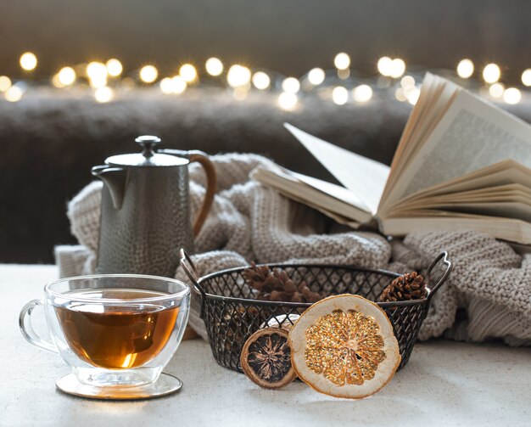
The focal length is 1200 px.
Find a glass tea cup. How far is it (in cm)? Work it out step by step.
Pixel: (112, 325)
Endpoints: (20, 325), (185, 325)
Apparent span = 185 - 20 = 165 px
Physical span ≈ 12.3 cm
Depth = focal length × physical span / apparent span = 1200 × 12.3 / 165 = 89.5 cm
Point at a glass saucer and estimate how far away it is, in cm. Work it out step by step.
Pixel: (118, 391)
Endpoints: (58, 388), (181, 386)
Apparent span = √((181 - 58)² + (388 - 386)²) = 123 px
Physical span ≈ 9.1 cm
Depth = focal length × physical span / apparent span = 1200 × 9.1 / 123 = 88.8 cm
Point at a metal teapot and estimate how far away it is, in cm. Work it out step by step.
Pixel: (148, 210)
Endpoints: (129, 272), (168, 150)
Apparent span = √((168 - 129)² + (272 - 150)²) = 128 px
Physical span ≈ 11.5 cm
Depth = focal length × physical span / apparent span = 1200 × 11.5 / 128 = 107.8 cm
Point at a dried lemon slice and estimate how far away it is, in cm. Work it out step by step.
Pixel: (344, 347)
Endpoints: (291, 329), (398, 365)
Apparent span = √((398 - 291)² + (365 - 329)²) = 113 px
Physical span ≈ 8.3 cm
Depth = focal length × physical span / apparent span = 1200 × 8.3 / 113 = 88.1 cm
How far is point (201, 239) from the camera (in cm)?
118.5
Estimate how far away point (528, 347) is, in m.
1.053
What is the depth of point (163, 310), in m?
0.889
